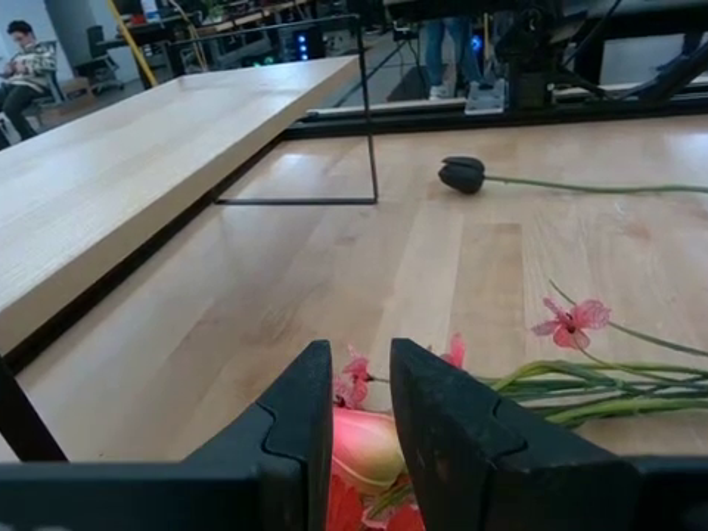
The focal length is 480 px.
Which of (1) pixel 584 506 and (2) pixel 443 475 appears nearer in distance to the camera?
(1) pixel 584 506

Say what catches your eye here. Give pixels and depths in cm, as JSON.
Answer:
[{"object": "pink blossom", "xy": [366, 452], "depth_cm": 19.0}]

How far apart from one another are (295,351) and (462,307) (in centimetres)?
12.2

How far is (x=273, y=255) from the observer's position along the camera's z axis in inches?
17.54

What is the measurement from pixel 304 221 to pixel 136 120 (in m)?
0.204

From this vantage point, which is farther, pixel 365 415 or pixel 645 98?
pixel 645 98

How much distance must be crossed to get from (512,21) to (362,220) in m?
0.346

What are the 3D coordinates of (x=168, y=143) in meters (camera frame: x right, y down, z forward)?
(-0.105, -0.069, 0.263)

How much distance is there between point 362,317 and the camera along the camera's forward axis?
35.0 cm

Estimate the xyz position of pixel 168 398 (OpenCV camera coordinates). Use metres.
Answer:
(-0.121, 0.087, 0.301)

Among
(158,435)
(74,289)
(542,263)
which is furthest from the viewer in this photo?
(542,263)

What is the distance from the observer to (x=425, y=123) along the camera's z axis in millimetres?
701

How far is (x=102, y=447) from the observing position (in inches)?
10.74

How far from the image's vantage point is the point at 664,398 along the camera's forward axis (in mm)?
245

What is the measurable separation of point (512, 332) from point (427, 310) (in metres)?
0.060

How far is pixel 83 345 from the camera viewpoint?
14.25 inches

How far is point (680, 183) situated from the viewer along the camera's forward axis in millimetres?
462

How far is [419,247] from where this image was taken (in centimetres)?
42.4
